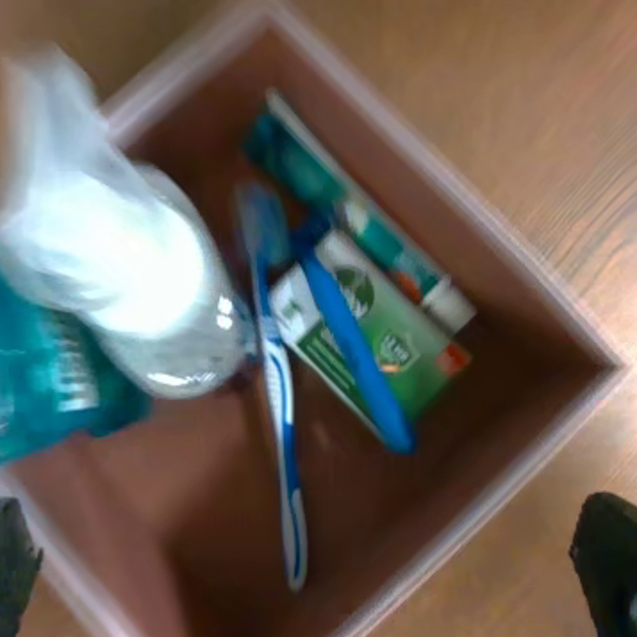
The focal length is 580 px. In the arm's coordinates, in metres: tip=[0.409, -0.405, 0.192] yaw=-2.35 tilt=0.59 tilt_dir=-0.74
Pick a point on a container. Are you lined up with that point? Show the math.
Container: at (152, 500)
Going straight down, the gripper lands at: (319, 444)
Gap right in the picture: about -0.081 m
Gap up in the picture: about -0.028 m
Picture right, in the arm's axes = (cos(yaw), sin(yaw)) = (cos(-2.35), sin(-2.35)) = (-0.703, -0.711)
Picture up, in the arm's axes = (-sin(yaw), cos(yaw)) = (0.711, -0.703)
Move = gap right * picture right + gap up * picture up = -0.081 * (-0.703, -0.711) + (-0.028) * (0.711, -0.703) = (0.037, 0.077) m
Goal = tip + move = (0.409, -0.405) + (0.037, 0.077) = (0.446, -0.328) m
Distance to move = sqrt(0.037^2 + 0.077^2) = 0.085 m
Lined up (within 0.02 m)? 0.085 >= 0.02, so no
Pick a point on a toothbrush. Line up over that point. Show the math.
Toothbrush: at (259, 206)
Going straight down, the gripper lands at: (319, 444)
Gap right in the picture: about -0.028 m
Gap up in the picture: about 0.111 m
Picture right, in the arm's axes = (cos(yaw), sin(yaw)) = (cos(-2.35), sin(-2.35)) = (-0.703, -0.711)
Picture up, in the arm's axes = (-sin(yaw), cos(yaw)) = (0.711, -0.703)
Move = gap right * picture right + gap up * picture up = -0.028 * (-0.703, -0.711) + 0.111 * (0.711, -0.703) = (0.099, -0.058) m
Goal = tip + move = (0.409, -0.405) + (0.099, -0.058) = (0.508, -0.463) m
Distance to move = sqrt(0.099^2 + (-0.058)^2) = 0.115 m
Lined up before moving (within 0.02 m)? 0.115 >= 0.02, so no
